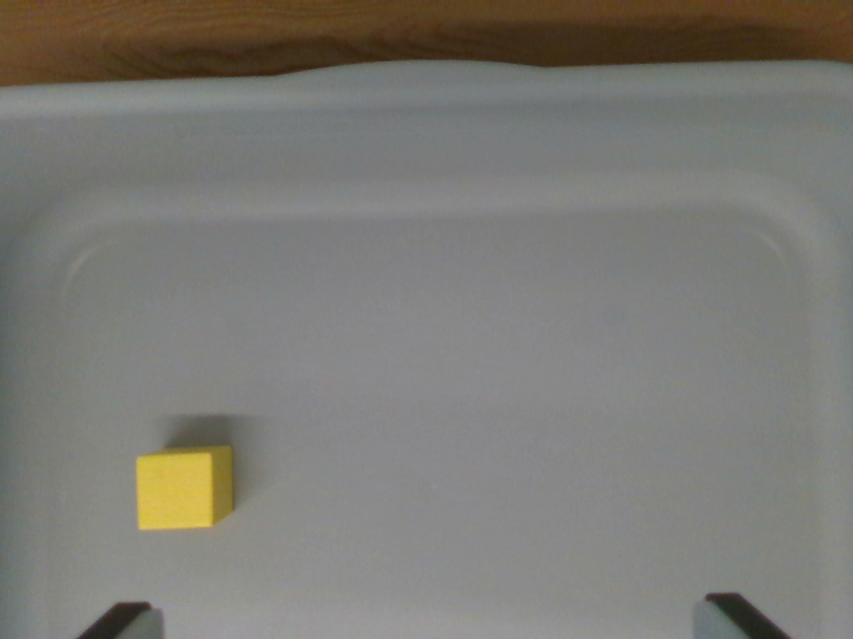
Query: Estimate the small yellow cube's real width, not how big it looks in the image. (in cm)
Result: 5.7
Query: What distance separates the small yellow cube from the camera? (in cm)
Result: 47.6
